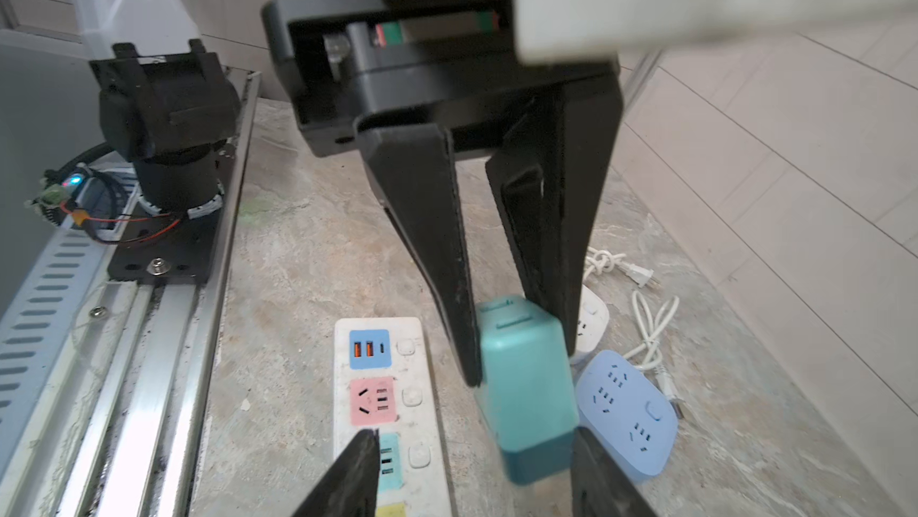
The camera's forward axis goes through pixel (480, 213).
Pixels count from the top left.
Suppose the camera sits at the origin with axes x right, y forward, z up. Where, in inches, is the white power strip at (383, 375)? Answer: [-2.7, 11.8, -4.0]
